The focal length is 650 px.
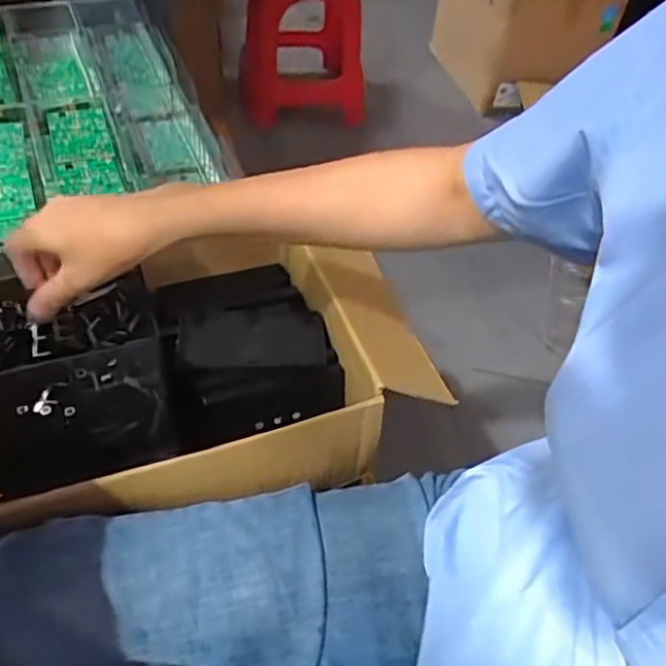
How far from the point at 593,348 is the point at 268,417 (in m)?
0.371

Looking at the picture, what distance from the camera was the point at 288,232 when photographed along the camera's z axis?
47.0 cm

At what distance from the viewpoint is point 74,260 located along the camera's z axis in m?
0.452

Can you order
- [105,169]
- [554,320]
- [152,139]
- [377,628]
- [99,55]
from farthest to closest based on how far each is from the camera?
[554,320]
[99,55]
[152,139]
[105,169]
[377,628]

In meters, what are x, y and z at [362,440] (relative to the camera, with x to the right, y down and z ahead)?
(0.025, 0.090, 0.547)

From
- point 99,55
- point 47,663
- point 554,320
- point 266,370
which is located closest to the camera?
point 47,663

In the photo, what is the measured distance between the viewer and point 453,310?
1.369 meters

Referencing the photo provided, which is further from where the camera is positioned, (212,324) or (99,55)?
(99,55)

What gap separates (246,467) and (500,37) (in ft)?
5.626

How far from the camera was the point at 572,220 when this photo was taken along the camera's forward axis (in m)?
0.372

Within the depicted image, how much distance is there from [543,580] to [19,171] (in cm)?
59.3

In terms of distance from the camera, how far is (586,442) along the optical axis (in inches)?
11.56

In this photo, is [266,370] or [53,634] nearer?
[53,634]

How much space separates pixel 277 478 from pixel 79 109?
46.6 centimetres

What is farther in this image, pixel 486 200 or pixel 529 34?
pixel 529 34

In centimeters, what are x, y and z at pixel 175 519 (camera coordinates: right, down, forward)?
(-11.3, 13.4, 47.1)

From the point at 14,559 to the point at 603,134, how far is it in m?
0.422

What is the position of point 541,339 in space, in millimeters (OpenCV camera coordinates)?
(449, 14, 1406)

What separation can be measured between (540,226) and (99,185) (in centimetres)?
44.6

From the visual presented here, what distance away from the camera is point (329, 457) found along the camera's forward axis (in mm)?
546

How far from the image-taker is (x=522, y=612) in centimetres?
40.5

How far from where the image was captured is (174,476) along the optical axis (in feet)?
1.612

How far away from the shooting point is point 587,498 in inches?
11.50
